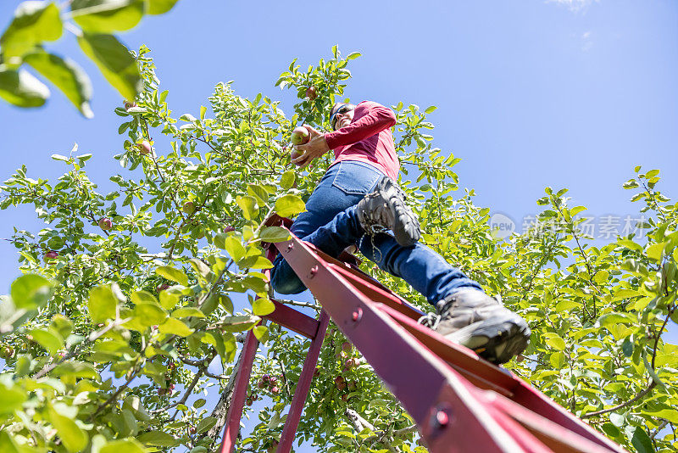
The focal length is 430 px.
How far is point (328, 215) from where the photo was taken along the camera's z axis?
204cm

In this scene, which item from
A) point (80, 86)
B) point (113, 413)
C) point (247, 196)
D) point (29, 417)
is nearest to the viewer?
point (80, 86)

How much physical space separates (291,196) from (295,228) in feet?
3.52

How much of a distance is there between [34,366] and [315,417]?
324 centimetres

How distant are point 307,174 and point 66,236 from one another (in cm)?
243

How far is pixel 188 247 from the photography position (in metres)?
4.41

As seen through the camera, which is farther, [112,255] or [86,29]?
[112,255]

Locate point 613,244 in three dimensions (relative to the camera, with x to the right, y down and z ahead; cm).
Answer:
(174, 12, 273)

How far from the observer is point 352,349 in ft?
12.3

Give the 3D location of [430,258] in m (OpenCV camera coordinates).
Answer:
(0.31, 0.11, 1.47)

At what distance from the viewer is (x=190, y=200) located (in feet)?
13.6

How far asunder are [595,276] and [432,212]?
1.88 metres

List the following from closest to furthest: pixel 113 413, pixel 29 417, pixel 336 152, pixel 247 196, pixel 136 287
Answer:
pixel 29 417
pixel 113 413
pixel 247 196
pixel 336 152
pixel 136 287

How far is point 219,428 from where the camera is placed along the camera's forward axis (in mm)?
3576

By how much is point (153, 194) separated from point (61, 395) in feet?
11.2

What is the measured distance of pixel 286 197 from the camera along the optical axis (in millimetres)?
1069

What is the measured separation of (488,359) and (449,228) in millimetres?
1848

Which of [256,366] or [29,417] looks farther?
[256,366]

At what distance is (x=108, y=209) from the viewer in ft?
14.3

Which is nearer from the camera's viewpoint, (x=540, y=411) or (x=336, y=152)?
(x=540, y=411)

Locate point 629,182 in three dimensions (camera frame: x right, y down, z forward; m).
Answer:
(2.35, -0.35, 3.49)

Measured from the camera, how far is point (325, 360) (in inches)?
152

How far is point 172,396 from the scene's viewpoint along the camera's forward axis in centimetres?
495
